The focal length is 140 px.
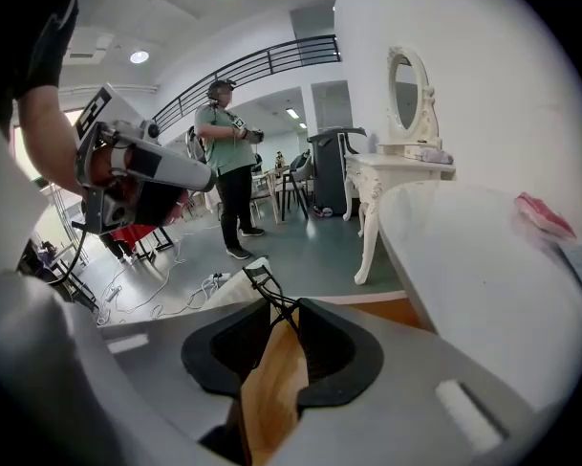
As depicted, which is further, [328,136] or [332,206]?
[332,206]

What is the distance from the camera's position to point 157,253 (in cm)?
181.2

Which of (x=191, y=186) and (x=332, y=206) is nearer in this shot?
(x=191, y=186)

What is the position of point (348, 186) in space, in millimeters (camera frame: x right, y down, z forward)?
(645, -526, 1525)

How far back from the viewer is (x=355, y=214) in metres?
1.78

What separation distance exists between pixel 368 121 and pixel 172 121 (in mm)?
5628

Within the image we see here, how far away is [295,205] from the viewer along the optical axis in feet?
8.27

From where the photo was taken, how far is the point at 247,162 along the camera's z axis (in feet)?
3.66

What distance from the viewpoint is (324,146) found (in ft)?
4.96

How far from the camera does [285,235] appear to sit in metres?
1.67

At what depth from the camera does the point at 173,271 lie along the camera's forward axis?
1.36 meters

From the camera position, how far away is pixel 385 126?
108.7 cm

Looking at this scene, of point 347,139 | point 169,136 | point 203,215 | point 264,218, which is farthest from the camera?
point 169,136

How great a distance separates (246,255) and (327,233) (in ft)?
2.89

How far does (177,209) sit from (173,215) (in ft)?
0.04

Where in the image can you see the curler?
(269, 297)

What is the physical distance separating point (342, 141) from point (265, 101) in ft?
9.42

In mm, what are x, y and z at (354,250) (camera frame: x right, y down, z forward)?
(568, 155, 1241)
